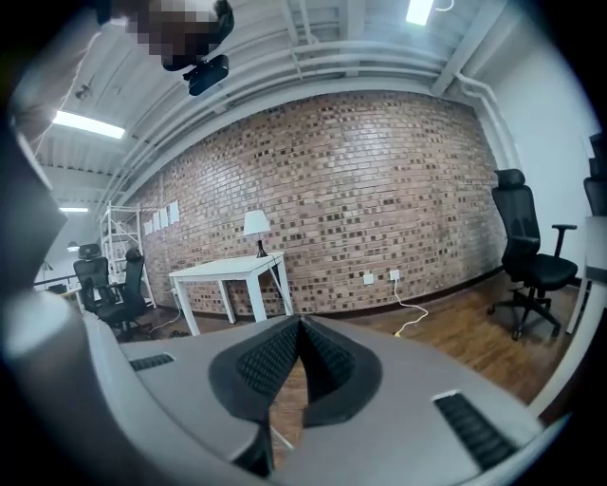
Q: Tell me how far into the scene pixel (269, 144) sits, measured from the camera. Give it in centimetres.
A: 122.4
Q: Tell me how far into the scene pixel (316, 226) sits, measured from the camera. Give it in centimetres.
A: 122.1
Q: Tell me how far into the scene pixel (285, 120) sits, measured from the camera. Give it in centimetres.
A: 117.5
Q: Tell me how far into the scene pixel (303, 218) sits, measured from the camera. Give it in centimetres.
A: 123.4
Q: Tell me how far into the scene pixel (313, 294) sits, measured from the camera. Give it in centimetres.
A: 127.0
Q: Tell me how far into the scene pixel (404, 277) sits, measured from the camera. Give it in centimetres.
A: 111.7
